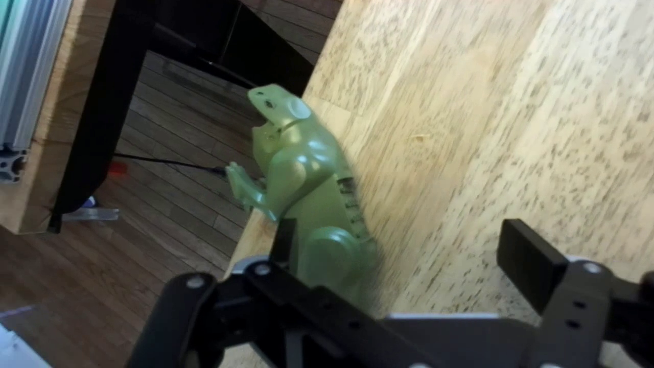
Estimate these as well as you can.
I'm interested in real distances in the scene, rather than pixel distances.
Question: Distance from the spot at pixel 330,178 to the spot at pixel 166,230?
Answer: 1.249m

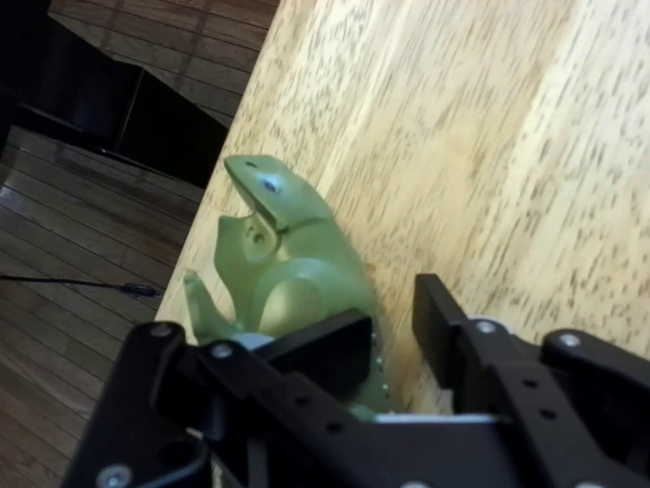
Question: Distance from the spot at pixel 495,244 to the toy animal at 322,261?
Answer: 0.059m

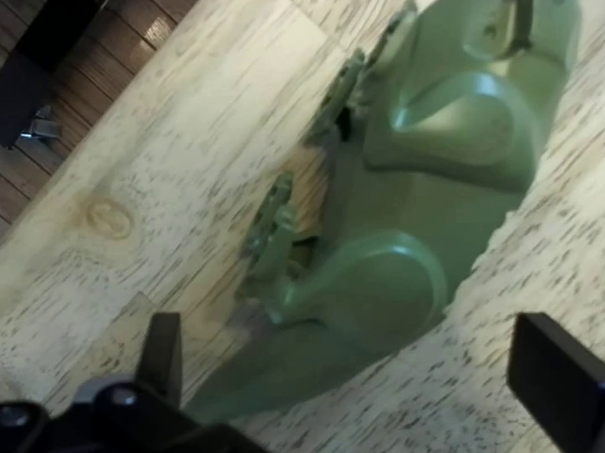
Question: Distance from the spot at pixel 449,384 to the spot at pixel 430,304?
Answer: 0.061m

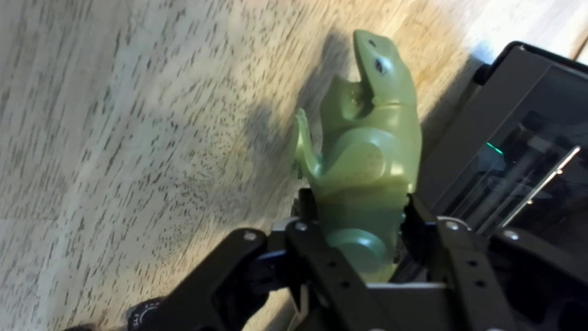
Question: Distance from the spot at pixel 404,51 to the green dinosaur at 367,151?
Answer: 0.099m

